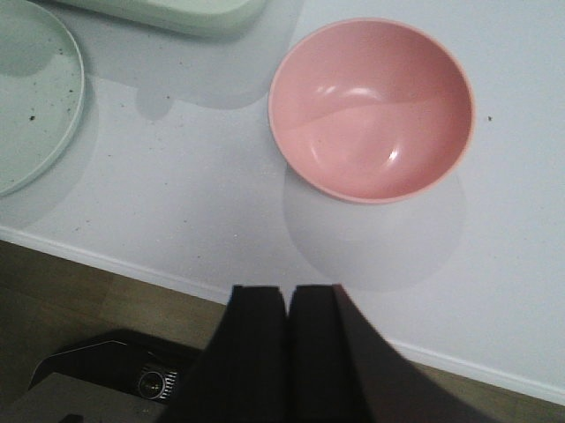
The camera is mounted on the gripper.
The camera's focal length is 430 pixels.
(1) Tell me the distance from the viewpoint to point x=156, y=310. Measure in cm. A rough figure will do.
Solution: about 106 cm
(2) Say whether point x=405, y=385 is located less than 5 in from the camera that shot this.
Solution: yes
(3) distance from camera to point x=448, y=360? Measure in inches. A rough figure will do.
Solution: about 12 in
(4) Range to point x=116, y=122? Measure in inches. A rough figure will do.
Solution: about 14 in
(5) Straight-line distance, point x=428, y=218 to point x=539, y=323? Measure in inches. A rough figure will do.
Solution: about 4 in
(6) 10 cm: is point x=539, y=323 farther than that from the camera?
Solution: yes
